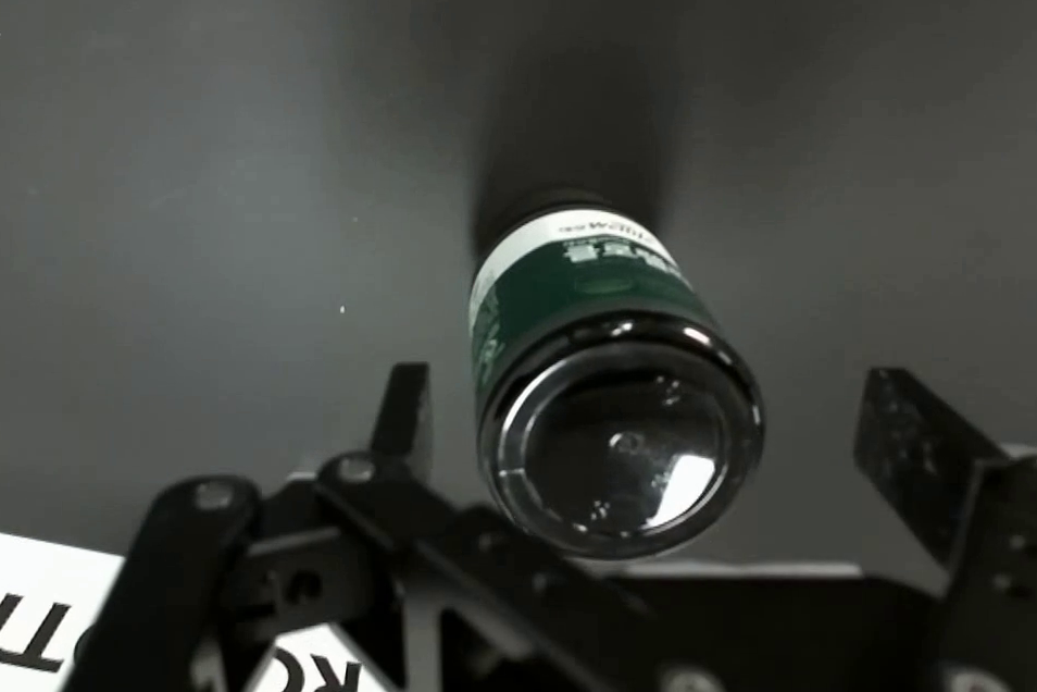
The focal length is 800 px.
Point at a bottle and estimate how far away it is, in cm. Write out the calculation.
Position in the image: (620, 405)
Edges: (479, 458), (703, 304)
Apparent size = √((703 − 479)² + (458 − 304)²) = 272 px
Real size ≈ 6.0 cm
Distance = focal length × real size ÷ apparent size = 800 × 6.0 ÷ 272 = 17.6 cm
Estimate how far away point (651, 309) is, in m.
0.17
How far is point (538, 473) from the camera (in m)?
0.17
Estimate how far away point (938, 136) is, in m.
0.27
